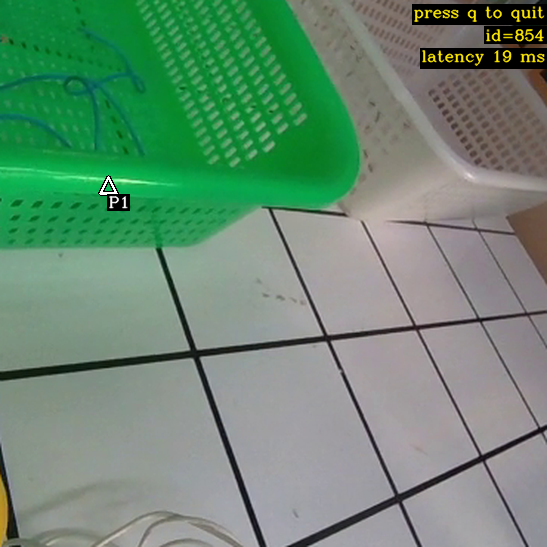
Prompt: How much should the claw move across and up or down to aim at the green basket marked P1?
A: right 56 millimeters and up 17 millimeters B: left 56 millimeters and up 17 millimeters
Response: B

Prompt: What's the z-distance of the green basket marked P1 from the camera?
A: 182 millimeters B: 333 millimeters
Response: A

